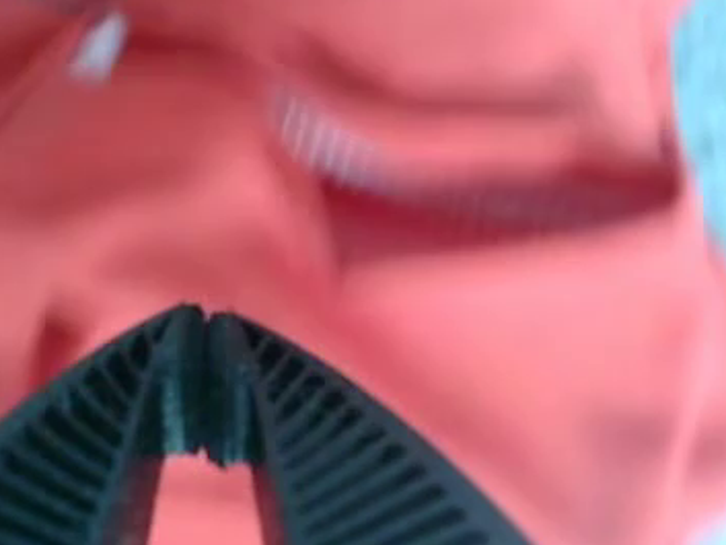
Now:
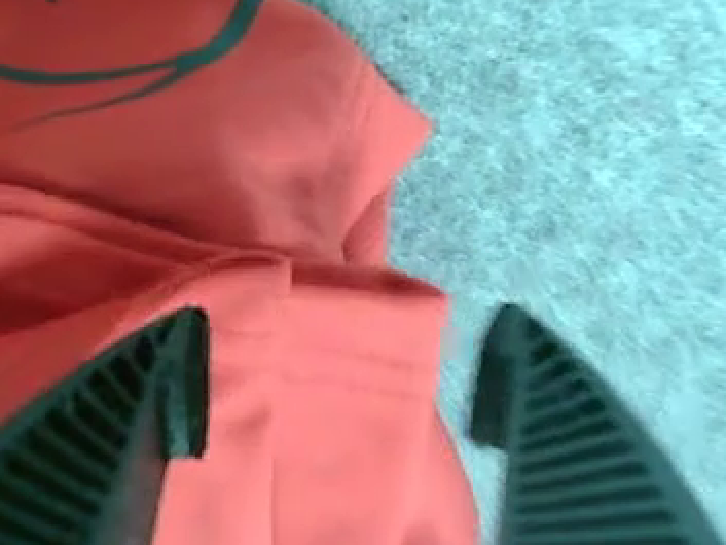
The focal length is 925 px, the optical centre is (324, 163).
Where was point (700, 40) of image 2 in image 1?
out of view
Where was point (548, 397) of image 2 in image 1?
on the gripper
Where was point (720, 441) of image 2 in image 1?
out of view
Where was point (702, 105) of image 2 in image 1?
out of view
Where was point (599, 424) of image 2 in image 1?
on the gripper
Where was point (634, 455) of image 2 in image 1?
on the gripper
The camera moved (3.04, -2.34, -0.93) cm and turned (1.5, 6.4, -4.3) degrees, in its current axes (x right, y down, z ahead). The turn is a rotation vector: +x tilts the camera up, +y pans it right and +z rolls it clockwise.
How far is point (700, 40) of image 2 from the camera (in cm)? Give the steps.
Match in image 1: out of view, so can't triangulate
Depth ≈ 19.8 cm
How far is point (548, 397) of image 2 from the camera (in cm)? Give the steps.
Match in image 1: it moves with the camera, so can't triangulate
Depth ≈ 10.5 cm
